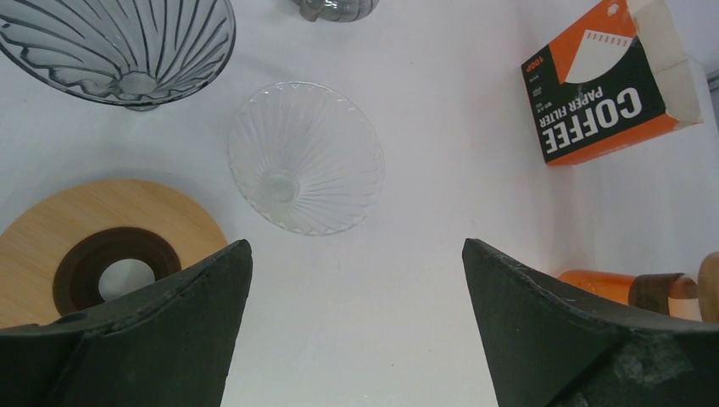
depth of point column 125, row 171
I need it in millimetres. approx. 238 millimetres
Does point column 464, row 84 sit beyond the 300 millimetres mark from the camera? yes
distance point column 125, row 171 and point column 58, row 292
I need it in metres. approx. 0.083 metres
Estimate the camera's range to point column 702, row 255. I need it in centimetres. approx. 53.2 centimetres
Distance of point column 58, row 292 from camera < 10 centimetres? no
